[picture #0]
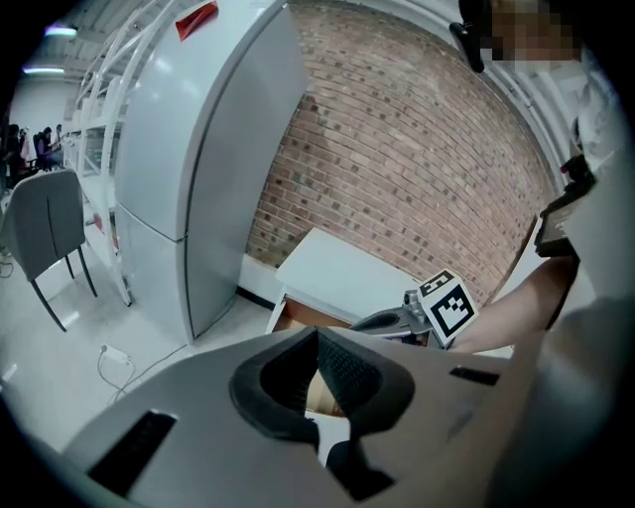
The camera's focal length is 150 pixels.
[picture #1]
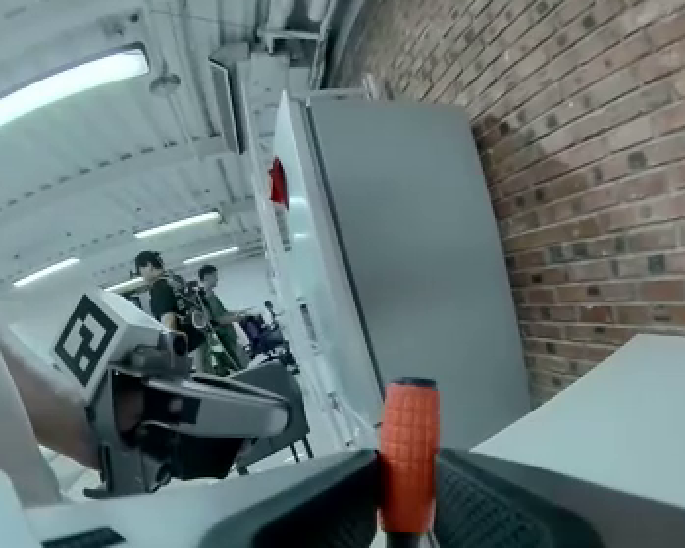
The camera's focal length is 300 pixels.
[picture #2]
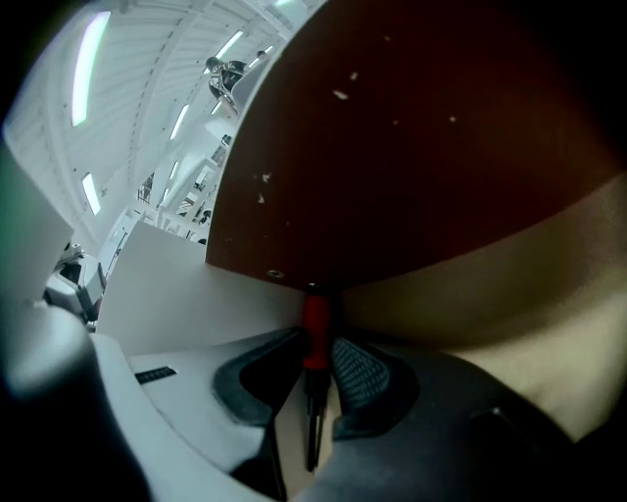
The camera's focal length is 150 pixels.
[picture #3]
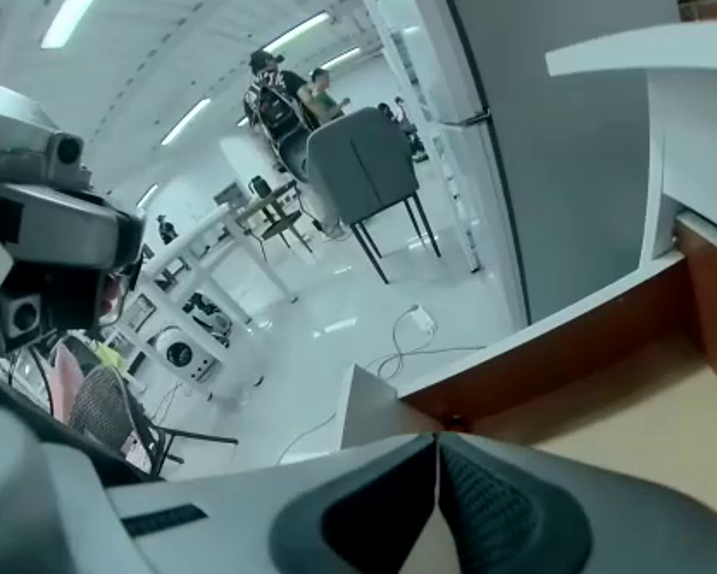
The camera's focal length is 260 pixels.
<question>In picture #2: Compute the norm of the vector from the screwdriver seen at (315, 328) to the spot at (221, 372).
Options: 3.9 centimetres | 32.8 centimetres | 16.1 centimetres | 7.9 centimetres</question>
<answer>7.9 centimetres</answer>
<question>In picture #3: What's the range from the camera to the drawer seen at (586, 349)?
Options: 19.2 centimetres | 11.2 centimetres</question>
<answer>19.2 centimetres</answer>
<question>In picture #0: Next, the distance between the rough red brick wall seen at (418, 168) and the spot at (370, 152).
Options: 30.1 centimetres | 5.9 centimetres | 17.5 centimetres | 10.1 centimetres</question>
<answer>30.1 centimetres</answer>
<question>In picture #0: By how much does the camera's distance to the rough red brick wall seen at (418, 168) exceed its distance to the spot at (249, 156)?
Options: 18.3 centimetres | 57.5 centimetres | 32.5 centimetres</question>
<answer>18.3 centimetres</answer>
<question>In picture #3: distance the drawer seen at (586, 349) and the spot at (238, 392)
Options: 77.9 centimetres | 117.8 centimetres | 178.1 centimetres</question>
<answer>178.1 centimetres</answer>
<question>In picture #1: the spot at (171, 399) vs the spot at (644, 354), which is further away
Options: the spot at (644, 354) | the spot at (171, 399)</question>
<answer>the spot at (644, 354)</answer>
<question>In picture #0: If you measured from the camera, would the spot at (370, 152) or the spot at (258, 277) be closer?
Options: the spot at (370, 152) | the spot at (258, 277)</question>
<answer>the spot at (370, 152)</answer>
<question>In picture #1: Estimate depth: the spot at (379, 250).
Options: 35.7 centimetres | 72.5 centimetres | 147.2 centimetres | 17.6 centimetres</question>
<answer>72.5 centimetres</answer>
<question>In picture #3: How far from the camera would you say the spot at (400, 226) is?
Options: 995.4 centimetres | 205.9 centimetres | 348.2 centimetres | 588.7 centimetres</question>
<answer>205.9 centimetres</answer>
